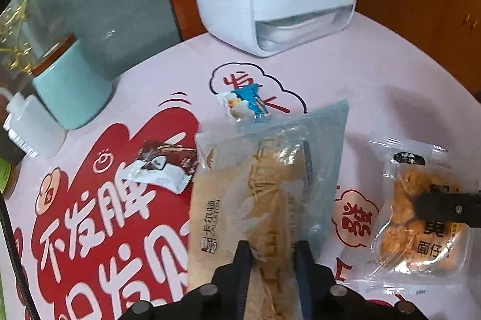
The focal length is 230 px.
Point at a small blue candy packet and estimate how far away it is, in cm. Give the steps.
Location: (243, 104)
Endpoints: (226, 112), (262, 100)
Apparent size = √((262 - 226)² + (112 - 100)²) = 38 px
Actual size ≈ 3.9 cm
Distance from the camera = focal length · actual size / apparent size = 230 · 3.9 / 38 = 23.6 cm
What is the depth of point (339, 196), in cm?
19.9
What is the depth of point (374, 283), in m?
0.166
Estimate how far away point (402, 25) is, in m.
1.066
